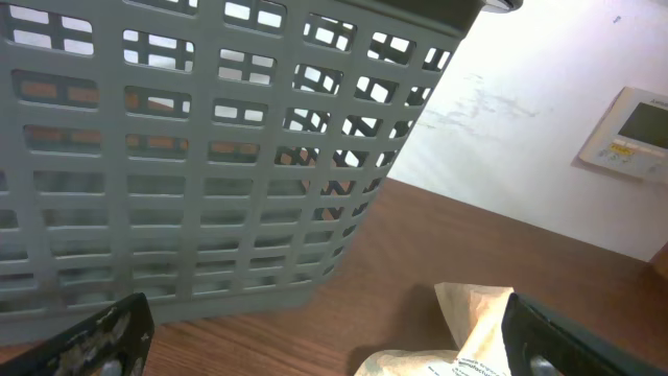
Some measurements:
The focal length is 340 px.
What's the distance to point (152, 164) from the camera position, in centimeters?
Roughly 16.7 centimeters.
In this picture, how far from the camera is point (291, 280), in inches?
Roughly 11.1 inches from the viewpoint.
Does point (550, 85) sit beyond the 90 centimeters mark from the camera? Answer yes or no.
no
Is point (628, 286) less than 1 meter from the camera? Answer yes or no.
yes
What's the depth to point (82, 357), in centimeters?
Point (82, 357) sits about 6.7 centimeters away.
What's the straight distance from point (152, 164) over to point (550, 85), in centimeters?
Roughly 57.1 centimeters.
